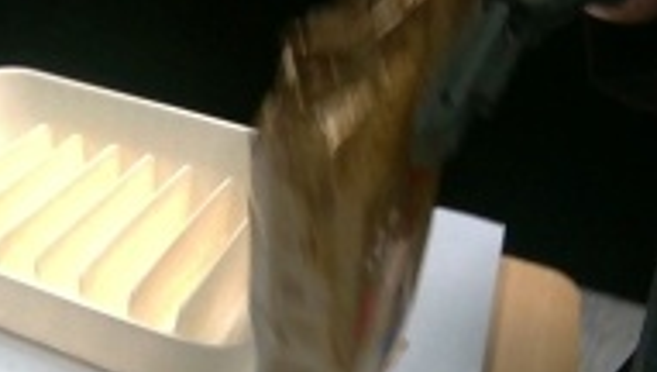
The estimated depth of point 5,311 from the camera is 366 mm.
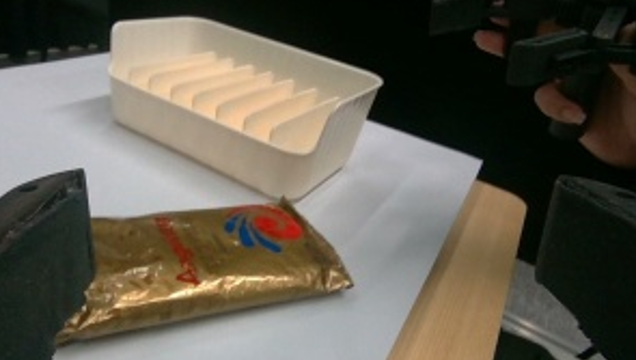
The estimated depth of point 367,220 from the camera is 395 mm.
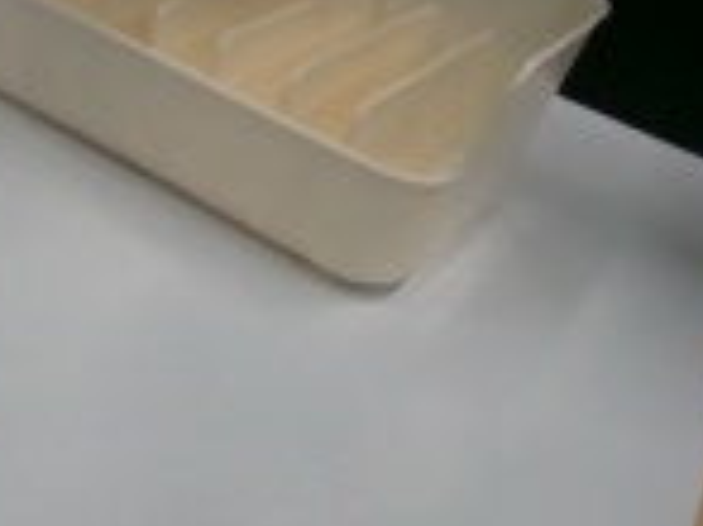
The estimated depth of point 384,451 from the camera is 295 mm.
